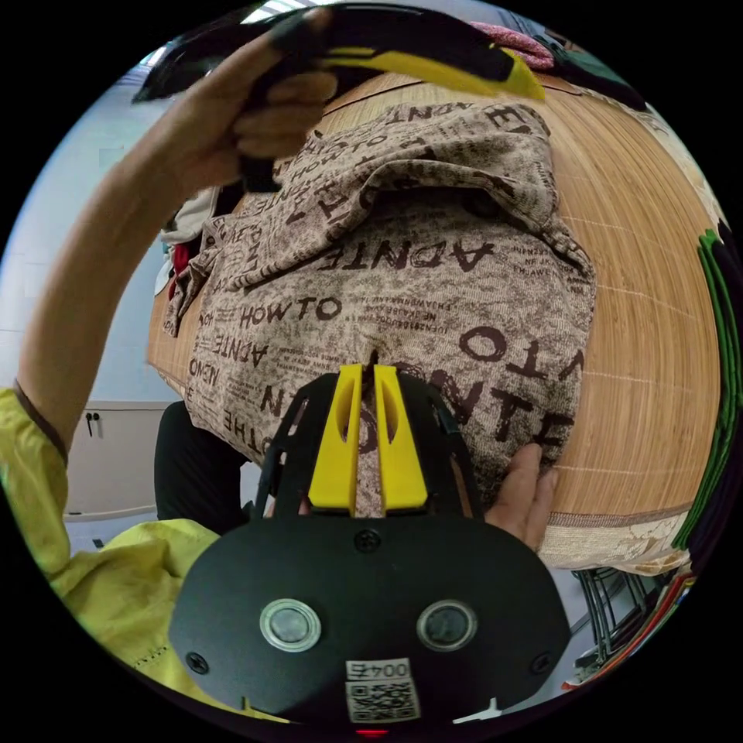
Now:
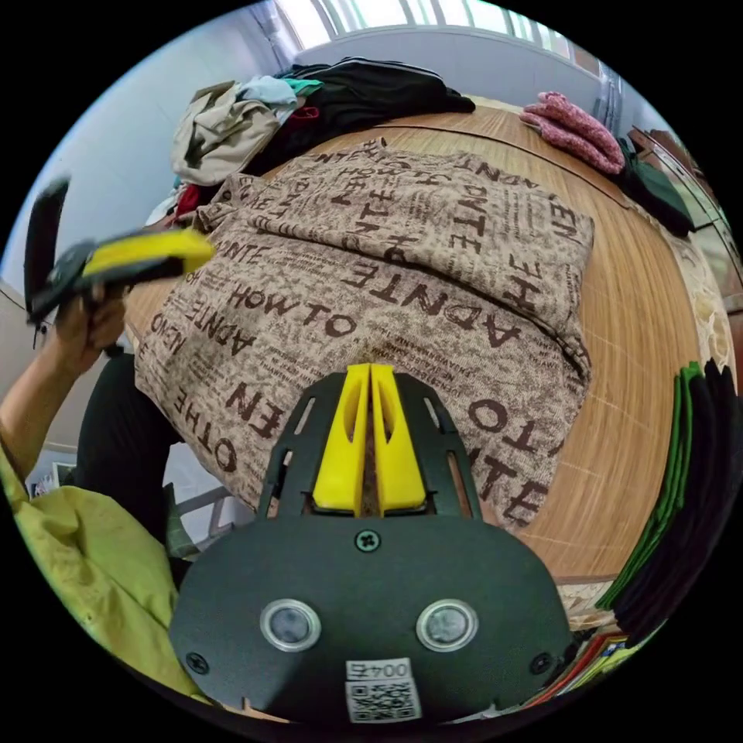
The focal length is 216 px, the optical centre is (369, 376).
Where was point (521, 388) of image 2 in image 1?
[514, 305]
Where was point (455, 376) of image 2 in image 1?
[436, 314]
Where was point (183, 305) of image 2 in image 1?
[208, 344]
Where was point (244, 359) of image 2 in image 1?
[264, 366]
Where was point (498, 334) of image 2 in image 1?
[469, 257]
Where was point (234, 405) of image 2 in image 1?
[266, 407]
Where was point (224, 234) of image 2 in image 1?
[220, 274]
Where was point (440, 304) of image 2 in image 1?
[405, 253]
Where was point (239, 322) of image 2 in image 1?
[252, 338]
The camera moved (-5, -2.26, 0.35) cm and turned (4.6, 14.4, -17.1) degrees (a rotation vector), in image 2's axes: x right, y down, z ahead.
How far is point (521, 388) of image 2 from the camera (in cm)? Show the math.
Match in image 1: (514, 305)
Lens distortion: too large to triangulate
Estimated depth: about 15.6 cm
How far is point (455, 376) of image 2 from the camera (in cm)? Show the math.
Match in image 1: (436, 314)
Lens distortion: small
Without the rotation = (436, 314) rotated by (-4.6, -14.4, 17.1) degrees = (391, 348)
Parallax in x = 391 - 455 = -64 px
Pixels from centre = 391 - 369 = 22 px
Depth = (focal length * move right - pixels from centre * move ahead) / parallax = (216 * (-5) - 22 * 0.35) / (-64) = (-1080 - 7.7) / (-64) = -1087.7 / (-64) = 17.0 cm
